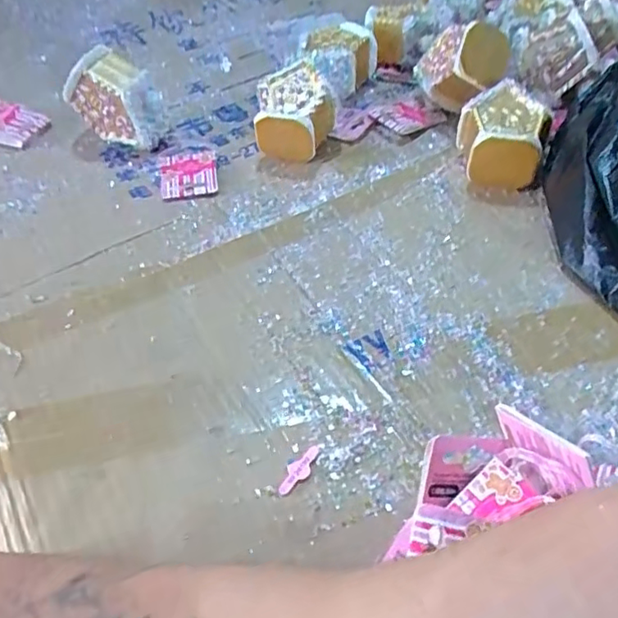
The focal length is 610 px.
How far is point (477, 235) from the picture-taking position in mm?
444

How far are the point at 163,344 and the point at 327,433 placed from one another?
0.121 meters

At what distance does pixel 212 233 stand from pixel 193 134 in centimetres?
14.2

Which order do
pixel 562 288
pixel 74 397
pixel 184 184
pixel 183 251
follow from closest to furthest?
1. pixel 74 397
2. pixel 562 288
3. pixel 183 251
4. pixel 184 184

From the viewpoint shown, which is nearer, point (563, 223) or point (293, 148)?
point (563, 223)

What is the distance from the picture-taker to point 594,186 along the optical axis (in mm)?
400

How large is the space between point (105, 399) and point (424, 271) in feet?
0.739

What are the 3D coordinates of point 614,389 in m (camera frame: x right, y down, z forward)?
(0.177, 0.047, 0.352)

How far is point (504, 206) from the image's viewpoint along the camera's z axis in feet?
1.531

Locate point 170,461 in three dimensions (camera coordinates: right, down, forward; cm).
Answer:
(-7.5, 8.2, 32.8)

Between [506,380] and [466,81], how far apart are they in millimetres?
283

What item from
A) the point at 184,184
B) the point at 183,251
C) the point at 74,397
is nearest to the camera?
the point at 74,397

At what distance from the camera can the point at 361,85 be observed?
1.919ft

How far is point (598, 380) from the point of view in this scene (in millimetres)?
357

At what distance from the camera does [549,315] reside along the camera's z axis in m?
0.391

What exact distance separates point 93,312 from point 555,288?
1.007 ft

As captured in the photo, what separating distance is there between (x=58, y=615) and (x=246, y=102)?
49.9 centimetres

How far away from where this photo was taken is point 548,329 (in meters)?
0.383

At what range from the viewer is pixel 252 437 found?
1.104ft

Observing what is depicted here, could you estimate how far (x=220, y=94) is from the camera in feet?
1.972

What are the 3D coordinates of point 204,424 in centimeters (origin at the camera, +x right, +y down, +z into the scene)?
(-5.9, 6.5, 34.3)

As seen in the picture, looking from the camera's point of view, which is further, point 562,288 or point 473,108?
point 473,108

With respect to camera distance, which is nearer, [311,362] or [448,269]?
[311,362]
